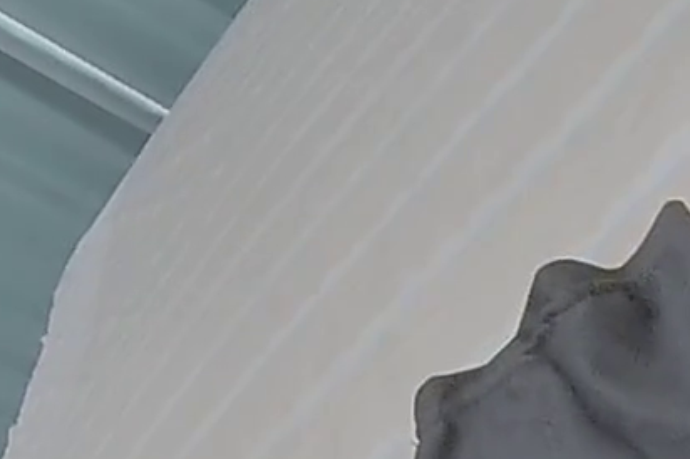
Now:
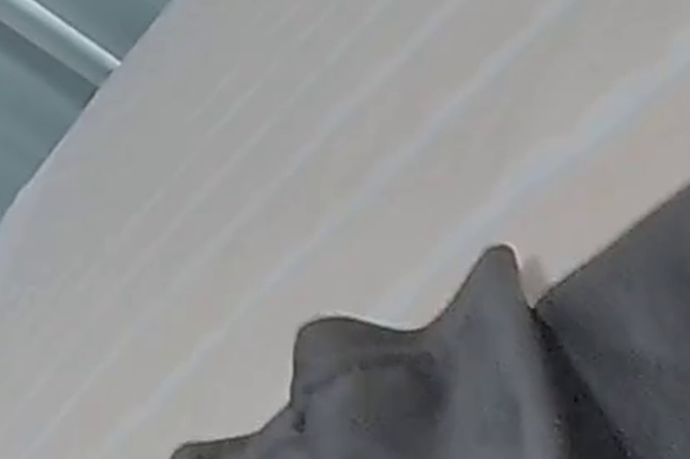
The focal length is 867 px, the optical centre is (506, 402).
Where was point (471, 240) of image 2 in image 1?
[643, 201]
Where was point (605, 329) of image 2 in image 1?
out of view
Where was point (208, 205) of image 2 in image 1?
[342, 212]
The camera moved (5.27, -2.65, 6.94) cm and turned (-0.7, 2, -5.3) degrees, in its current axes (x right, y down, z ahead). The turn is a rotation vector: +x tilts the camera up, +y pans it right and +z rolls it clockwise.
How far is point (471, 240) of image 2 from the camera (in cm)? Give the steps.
In image 1: (643, 201)
Lens distortion: small
Without the rotation = (643, 201) rotated by (0.7, -2, 5.3) degrees = (631, 203)
Disparity in x = 631 - 471 = 160 px
Pixels from centre = 631 - 506 = 125 px
Depth = (focal length * move right - pixels from centre * move ahead) / disparity = (867 * 5.27 - 125 * 6.94) / 160 = (4569.09 - 867.5) / 160 = 3701.59 / 160 = 23.1 cm
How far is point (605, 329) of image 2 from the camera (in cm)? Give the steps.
In image 1: out of view, so can't triangulate
Depth ~ 16.7 cm
